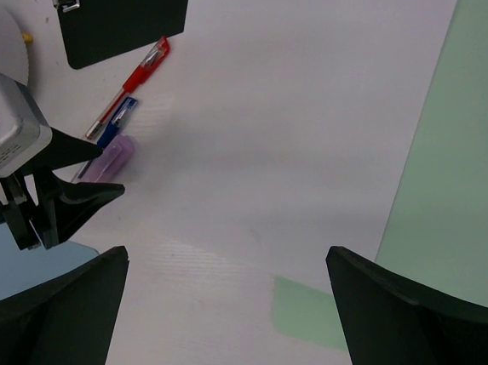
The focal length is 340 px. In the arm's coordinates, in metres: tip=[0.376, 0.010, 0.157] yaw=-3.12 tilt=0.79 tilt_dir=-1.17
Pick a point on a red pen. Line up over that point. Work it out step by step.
Red pen: pixel (159, 52)
Going straight down, the gripper lands at: (291, 207)
Offset right in the picture ~ -0.127 m
Offset up in the picture ~ 0.148 m
Picture right, in the arm's axes = (cos(yaw), sin(yaw)) = (cos(-3.12), sin(-3.12)) = (-1.000, -0.022)
Picture up, in the arm's axes = (-sin(yaw), cos(yaw)) = (0.022, -1.000)
Move = offset right * picture right + offset up * picture up = -0.127 * (-1.000, -0.022) + 0.148 * (0.022, -1.000) = (0.130, -0.145) m
Target = tip + move = (0.376, 0.010) + (0.130, -0.145) = (0.506, -0.135) m
Distance to move = sqrt(0.130**2 + (-0.145)**2) = 0.195 m
Lined up already (within 0.02 m)? 0.195 >= 0.02, so no
